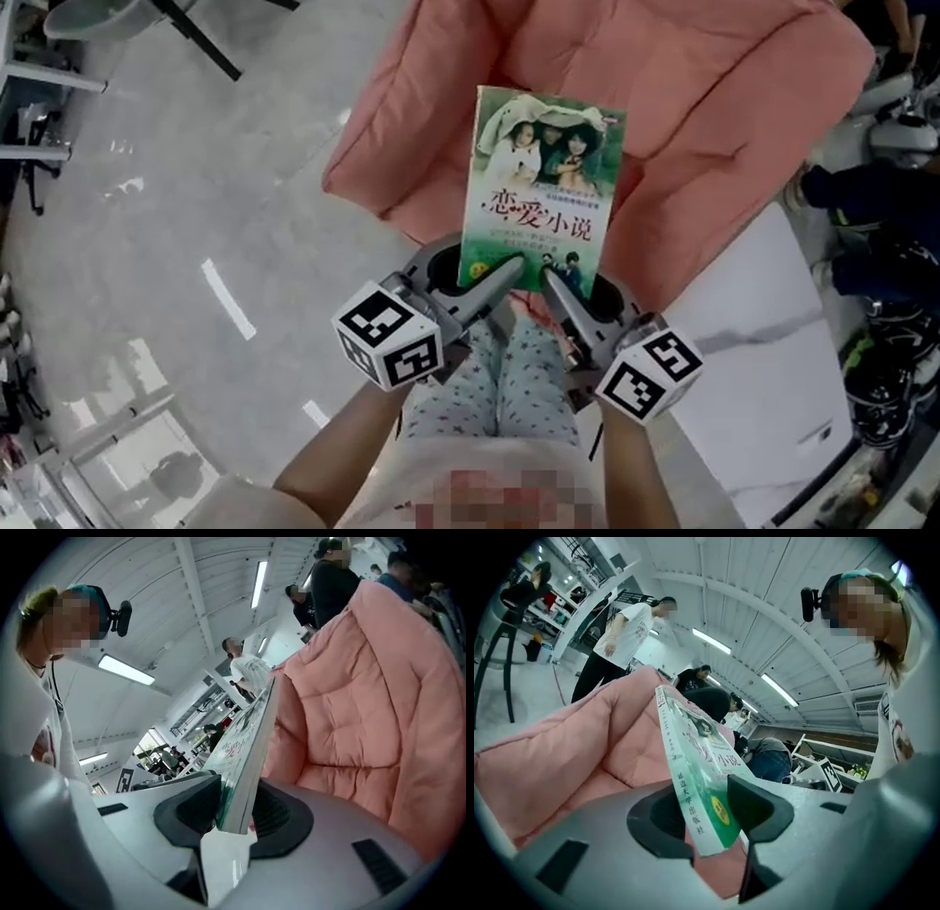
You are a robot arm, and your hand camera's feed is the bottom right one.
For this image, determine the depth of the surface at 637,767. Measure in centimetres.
Around 38.6 centimetres
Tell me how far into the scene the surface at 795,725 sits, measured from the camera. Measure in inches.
Around 139.6 inches
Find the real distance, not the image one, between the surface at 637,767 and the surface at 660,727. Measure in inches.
Around 8.0 inches
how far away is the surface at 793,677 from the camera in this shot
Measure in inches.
Around 86.3 inches
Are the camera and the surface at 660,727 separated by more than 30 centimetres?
Yes
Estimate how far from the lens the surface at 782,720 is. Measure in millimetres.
Around 4572 millimetres
